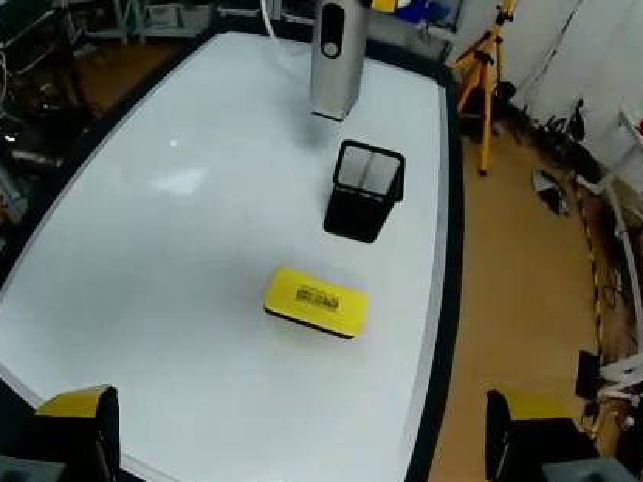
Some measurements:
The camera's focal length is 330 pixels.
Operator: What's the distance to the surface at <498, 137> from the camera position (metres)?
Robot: 1.996
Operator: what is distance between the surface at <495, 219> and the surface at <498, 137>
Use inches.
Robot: 32.4
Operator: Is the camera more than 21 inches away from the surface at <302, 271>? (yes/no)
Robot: No.
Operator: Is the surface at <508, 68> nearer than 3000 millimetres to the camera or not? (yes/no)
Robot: Yes.
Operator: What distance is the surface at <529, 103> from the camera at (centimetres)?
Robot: 210.0
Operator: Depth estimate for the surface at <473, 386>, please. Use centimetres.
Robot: 110.3
